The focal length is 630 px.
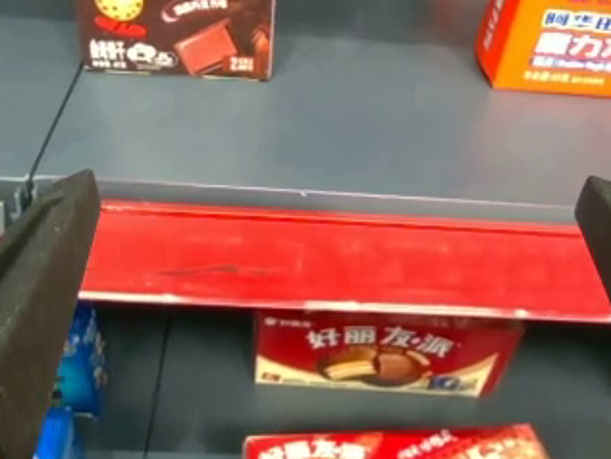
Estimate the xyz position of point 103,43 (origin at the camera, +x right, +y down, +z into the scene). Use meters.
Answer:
(-0.095, -0.087, 0.295)

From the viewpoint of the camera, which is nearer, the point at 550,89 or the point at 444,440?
the point at 550,89

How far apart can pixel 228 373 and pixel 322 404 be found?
103mm

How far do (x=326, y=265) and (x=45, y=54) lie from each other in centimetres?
17.8

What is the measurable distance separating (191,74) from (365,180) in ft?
0.350

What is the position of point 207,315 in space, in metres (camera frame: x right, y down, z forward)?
(-0.109, 0.096, 0.707)

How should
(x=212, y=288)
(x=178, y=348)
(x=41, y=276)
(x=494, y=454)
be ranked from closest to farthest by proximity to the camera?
(x=41, y=276)
(x=212, y=288)
(x=494, y=454)
(x=178, y=348)

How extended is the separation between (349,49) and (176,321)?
439 millimetres

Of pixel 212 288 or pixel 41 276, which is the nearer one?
pixel 41 276

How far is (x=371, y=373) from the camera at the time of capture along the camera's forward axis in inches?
25.60

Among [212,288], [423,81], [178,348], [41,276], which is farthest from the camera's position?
[178,348]

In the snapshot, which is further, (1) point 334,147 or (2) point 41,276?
(1) point 334,147

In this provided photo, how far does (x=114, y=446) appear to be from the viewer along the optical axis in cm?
60.9

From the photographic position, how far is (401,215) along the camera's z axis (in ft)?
0.852

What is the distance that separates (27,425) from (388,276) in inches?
7.46

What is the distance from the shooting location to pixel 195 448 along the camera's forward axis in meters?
0.614

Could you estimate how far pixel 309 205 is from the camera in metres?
0.256

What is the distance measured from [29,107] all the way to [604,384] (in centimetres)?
64.9

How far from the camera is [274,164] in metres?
0.263

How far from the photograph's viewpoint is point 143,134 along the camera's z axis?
269 mm

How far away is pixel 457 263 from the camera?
262mm

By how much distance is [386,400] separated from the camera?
2.170 feet

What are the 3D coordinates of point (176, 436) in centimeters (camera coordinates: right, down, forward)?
(-12.6, 20.2, 62.1)
